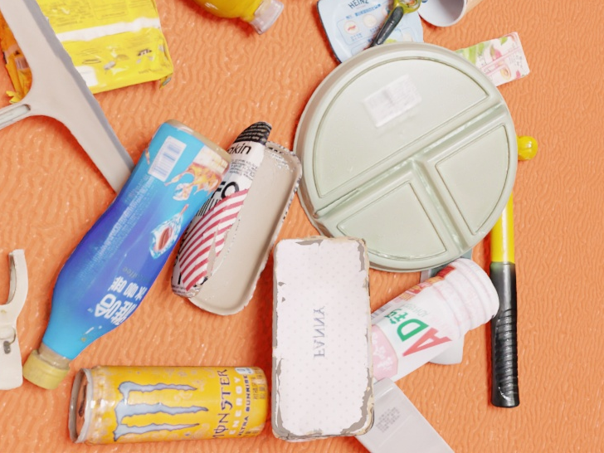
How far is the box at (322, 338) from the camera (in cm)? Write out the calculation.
Edges: (321, 236), (321, 438)
Real span ~ 17.5 cm
Span in pixels = 438 - 236 = 202 px
Focal length ~ 760 px
Depth = focal length * real span / span in pixels = 760 * 17.5 / 202 = 65.8 cm
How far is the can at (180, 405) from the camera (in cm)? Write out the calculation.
Edges: (70, 404), (268, 404)
Real span ~ 15.8 cm
Span in pixels = 268 - 70 = 198 px
Depth = focal length * real span / span in pixels = 760 * 15.8 / 198 = 60.6 cm
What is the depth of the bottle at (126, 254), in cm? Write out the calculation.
Edges: (201, 135), (35, 385)
Real span ~ 23.3 cm
Span in pixels = sqrt((201 - 35)**2 + (385 - 135)**2) = 300 px
Depth = focal length * real span / span in pixels = 760 * 23.3 / 300 = 59.0 cm
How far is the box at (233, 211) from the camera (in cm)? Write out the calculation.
Edges: (270, 124), (194, 305)
Real span ~ 16.9 cm
Span in pixels = sqrt((270 - 194)**2 + (305 - 124)**2) = 196 px
Depth = focal length * real span / span in pixels = 760 * 16.9 / 196 = 65.5 cm
